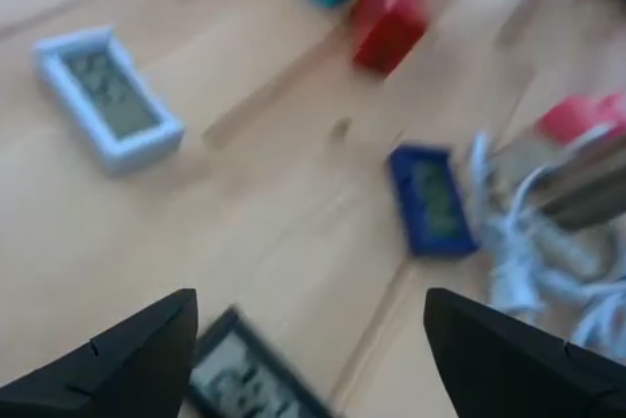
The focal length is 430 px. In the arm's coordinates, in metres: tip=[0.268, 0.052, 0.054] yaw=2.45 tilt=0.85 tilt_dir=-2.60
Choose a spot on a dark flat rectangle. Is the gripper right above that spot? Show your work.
Dark flat rectangle: pixel (260, 398)
Where the gripper would land: (245, 345)
Error right in the picture ≈ 0.006 m
Error up in the picture ≈ -0.018 m
Picture right, in the arm's axes = (cos(yaw), sin(yaw)) = (cos(2.45), sin(2.45)) = (-0.770, 0.638)
Picture up, in the arm's axes = (-sin(yaw), cos(yaw)) = (-0.638, -0.770)
Move = error right · picture right + error up · picture up = 0.006 · (-0.770, 0.638) + (-0.018) · (-0.638, -0.770) = (0.007, 0.018) m
New position = tip + move = (0.268, 0.052) + (0.007, 0.018) = (0.275, 0.070) m
Distance to move = √(0.007² + 0.018²) = 0.019 m
Lined up (within 0.02 m)? 0.019 < 0.02, so yes
